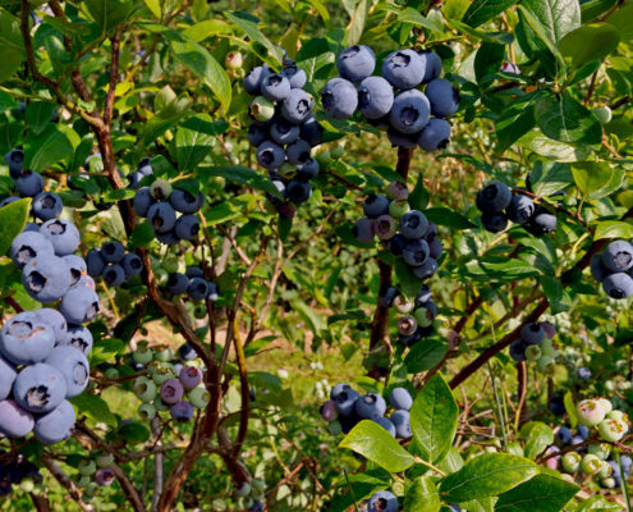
| object width the blueberry at (40, 388) | 1.7 centimeters |
| the fruit cluster at (284, 132) major axis length | 7.2 centimeters |
| dist the blueberry at (40, 388) to the fruit cluster at (284, 132) | 16.9 centimeters |
| the fruit cluster at (284, 132) grasp width | 3.5 centimeters |
| depth to the blueberry at (40, 388) | 30.3 centimeters |
| the fruit cluster at (284, 132) distance to camera | 41.1 centimeters |
